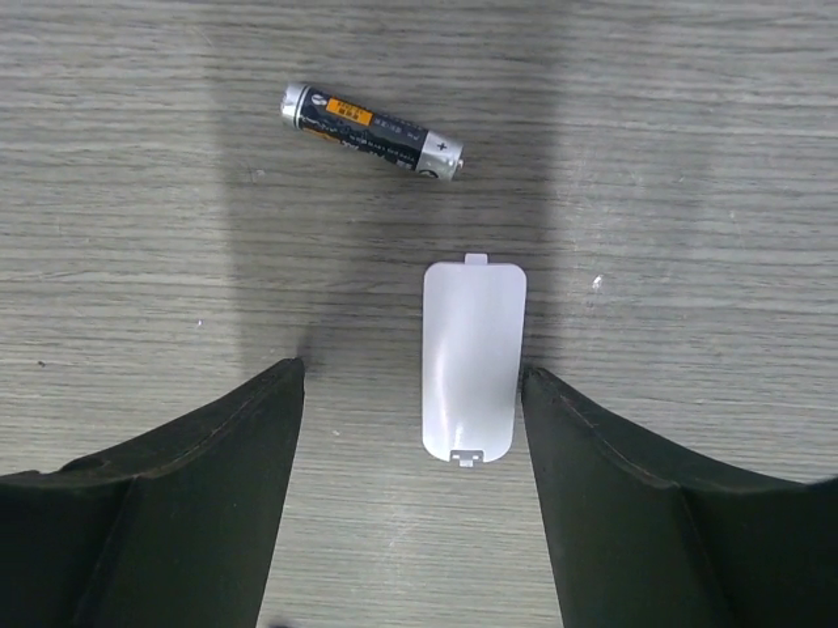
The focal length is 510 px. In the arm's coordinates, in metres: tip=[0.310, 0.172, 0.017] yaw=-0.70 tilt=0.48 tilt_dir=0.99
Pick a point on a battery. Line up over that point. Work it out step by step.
Battery: pixel (402, 143)
Spot straight below the gripper: (412, 370)
Error right in the image ~ -0.001 m
Error up in the image ~ 0.065 m
Image right, in the arm's axes = (cos(yaw), sin(yaw)) = (cos(-0.70), sin(-0.70)) = (0.765, -0.644)
Image up, in the arm's axes = (-sin(yaw), cos(yaw)) = (0.644, 0.765)
Move = error right * image right + error up * image up = -0.001 * (0.765, -0.644) + 0.065 * (0.644, 0.765) = (0.041, 0.050) m
New position = tip + move = (0.310, 0.172) + (0.041, 0.050) = (0.351, 0.222) m
Distance to move = sqrt(0.041**2 + 0.050**2) = 0.065 m
Lined up before moving (within 0.02 m)? 0.065 >= 0.02, so no
